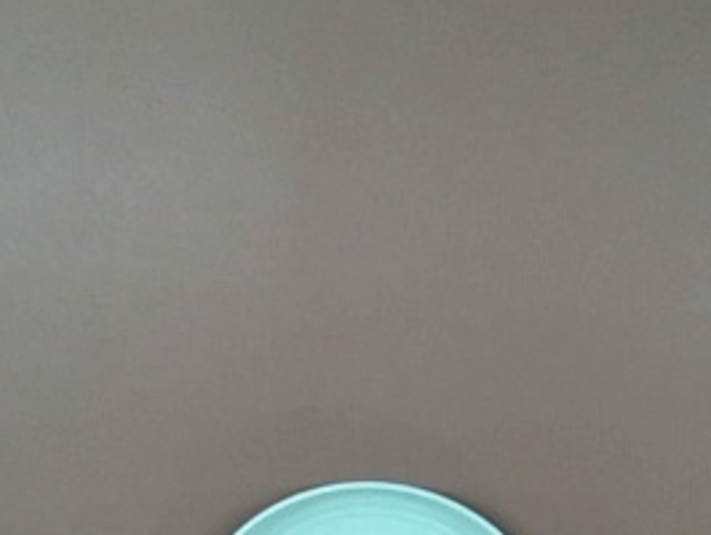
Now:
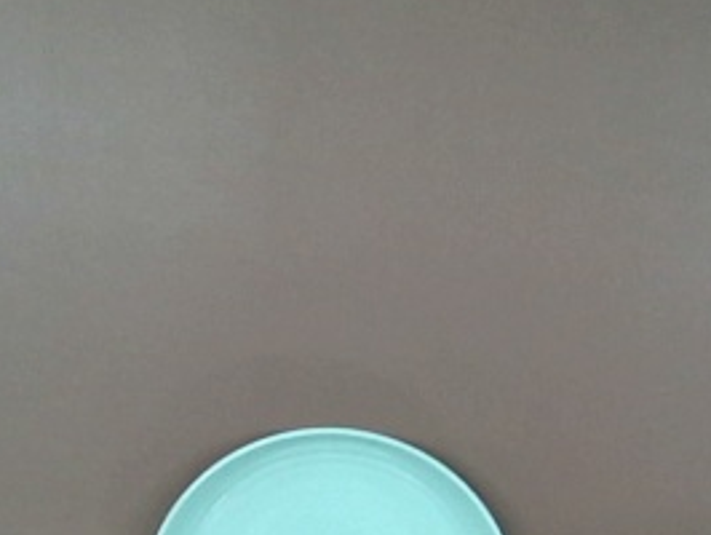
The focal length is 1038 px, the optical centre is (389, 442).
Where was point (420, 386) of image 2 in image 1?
[456, 436]
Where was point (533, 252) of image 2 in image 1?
[567, 297]
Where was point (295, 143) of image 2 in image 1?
[322, 195]
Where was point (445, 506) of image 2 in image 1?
out of view
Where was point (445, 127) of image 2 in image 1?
[473, 173]
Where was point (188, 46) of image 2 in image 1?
[213, 104]
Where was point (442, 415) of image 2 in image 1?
[479, 466]
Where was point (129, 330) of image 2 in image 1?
[161, 388]
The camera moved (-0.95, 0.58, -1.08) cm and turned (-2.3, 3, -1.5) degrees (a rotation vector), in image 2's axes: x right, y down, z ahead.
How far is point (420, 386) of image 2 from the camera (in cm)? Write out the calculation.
Match in image 1: (456, 436)
Lens distortion: small
With the camera's turn undone = (456, 436) rotated by (2.3, -3, 1.5) degrees = (402, 395)
Disparity in x = 402 - 420 = -18 px
Pixels from centre = 402 - 389 = 13 px
Depth = (focal length × move right - pixels from centre × move ahead) / disparity = (1038 × (-0.95) - 13 × (-1.08)) / (-18) = (-986.1 - (-14.04)) / (-18) = -972.06 / (-18) = 54.0 cm
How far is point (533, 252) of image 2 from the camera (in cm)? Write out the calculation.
Match in image 1: (567, 297)
Lens distortion: small
With the camera's turn undone = (567, 297) rotated by (2.3, -3, 1.5) degrees = (517, 260)
Disparity in x = 517 - 533 = -16 px
Pixels from centre = 517 - 389 = 128 px
Depth = (focal length × move right - pixels from centre × move ahead) / disparity = (1038 × (-0.95) - 128 × (-1.08)) / (-16) = (-986.1 - (-138.24)) / (-16) = -847.86 / (-16) = 53.0 cm
